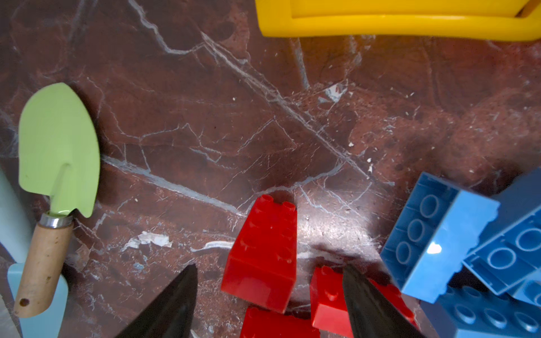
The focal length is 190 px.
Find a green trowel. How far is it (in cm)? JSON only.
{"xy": [59, 151], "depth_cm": 15.6}
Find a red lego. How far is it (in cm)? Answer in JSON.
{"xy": [260, 275], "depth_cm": 8.5}
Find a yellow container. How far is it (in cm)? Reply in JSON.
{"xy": [436, 13], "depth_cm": 7.7}
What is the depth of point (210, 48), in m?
0.124
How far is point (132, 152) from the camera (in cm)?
15.1
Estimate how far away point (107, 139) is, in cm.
15.2
